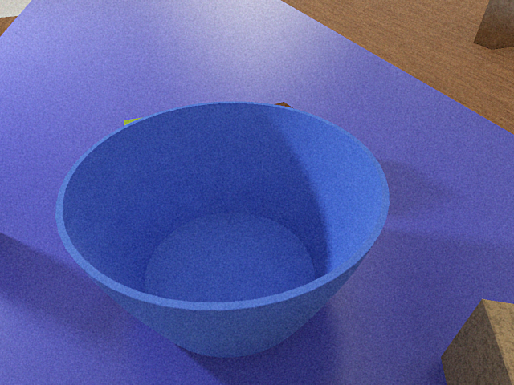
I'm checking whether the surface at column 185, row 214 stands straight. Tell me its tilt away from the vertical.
19 deg.
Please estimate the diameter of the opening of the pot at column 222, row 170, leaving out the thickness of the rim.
19.7 cm.
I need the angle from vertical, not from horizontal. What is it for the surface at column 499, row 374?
0 deg.
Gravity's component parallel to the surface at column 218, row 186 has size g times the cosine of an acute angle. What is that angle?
18 deg.
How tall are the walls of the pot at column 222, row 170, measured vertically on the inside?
10.2 cm.
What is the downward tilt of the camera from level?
40 deg.
